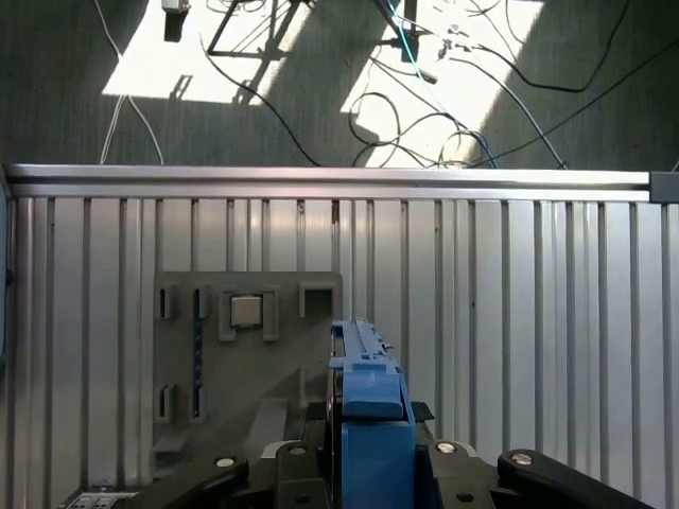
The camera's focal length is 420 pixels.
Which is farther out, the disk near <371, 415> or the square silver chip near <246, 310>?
The square silver chip, I'd say.
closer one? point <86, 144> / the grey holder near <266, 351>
Going with the grey holder near <266, 351>.
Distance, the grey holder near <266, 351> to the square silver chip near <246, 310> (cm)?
~5.2 centimeters
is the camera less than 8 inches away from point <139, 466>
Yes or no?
No.
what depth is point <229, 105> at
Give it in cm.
The depth is 132.0 centimeters.
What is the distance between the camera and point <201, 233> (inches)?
Roughly 18.8 inches.
